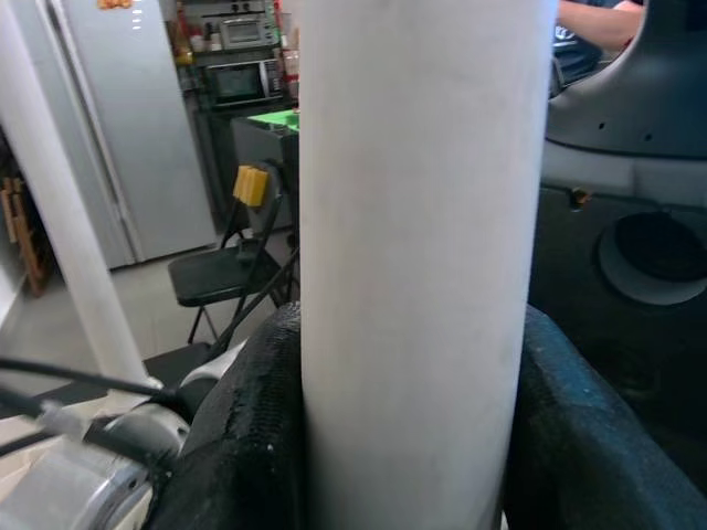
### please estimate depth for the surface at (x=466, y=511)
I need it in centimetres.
About 6 cm from the camera.

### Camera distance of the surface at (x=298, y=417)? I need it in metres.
Around 0.06 m.

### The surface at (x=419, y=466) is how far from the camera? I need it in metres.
It's 0.06 m away.

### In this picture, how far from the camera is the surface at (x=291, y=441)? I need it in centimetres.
Approximately 6 cm.

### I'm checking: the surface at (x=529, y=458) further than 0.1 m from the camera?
no

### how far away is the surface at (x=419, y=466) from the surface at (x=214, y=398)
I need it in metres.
About 0.03 m.

